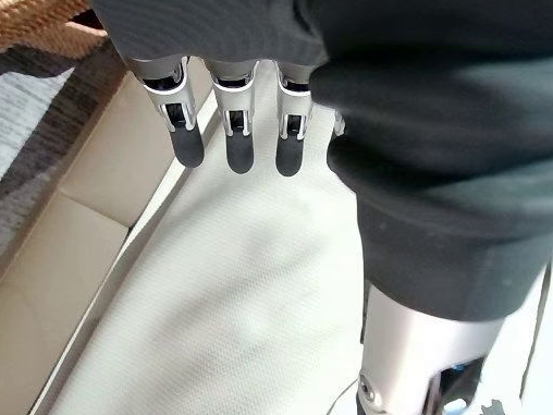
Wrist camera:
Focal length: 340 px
The surface at (443, 339) — depth?
Options: 0.21 meters | 0.13 meters | 0.08 meters
-> 0.08 meters
Find the distance between the surface at (263, 187) and the camera.
Options: 0.21 meters | 0.34 meters
-> 0.34 meters
Estimate the distance from the camera to the surface at (253, 96).
Options: 0.25 meters | 0.16 meters | 0.38 meters
-> 0.16 meters
Out of the surface at (5, 306) and the surface at (370, 296), which is closer in?
Options: the surface at (370, 296) | the surface at (5, 306)
-> the surface at (370, 296)
Which would the camera see as farther away: the surface at (206, 229) or the surface at (282, 68)?
Options: the surface at (282, 68) | the surface at (206, 229)
-> the surface at (206, 229)
